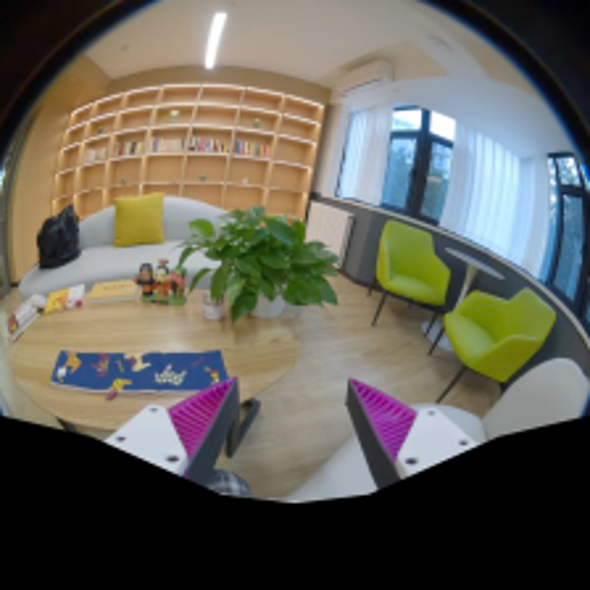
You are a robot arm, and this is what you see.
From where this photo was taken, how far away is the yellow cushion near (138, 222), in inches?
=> Around 49.9 inches.
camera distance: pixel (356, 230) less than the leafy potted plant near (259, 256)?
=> Nope.
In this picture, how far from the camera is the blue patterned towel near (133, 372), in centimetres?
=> Around 40.8 centimetres.
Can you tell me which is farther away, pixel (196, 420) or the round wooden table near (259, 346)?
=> The round wooden table near (259, 346).
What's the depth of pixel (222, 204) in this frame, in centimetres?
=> Around 283.6 centimetres.
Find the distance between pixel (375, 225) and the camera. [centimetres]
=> Around 225.8 centimetres.
